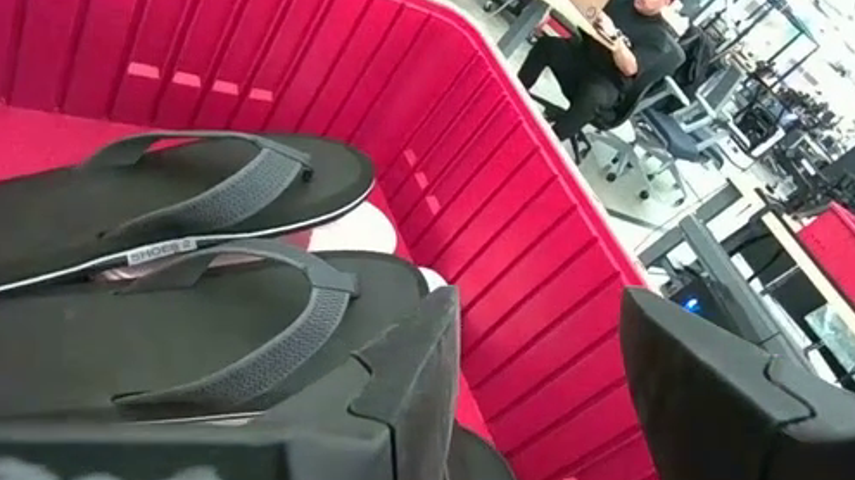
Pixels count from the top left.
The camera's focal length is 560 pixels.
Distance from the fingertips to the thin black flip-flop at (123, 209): 33.8 cm.
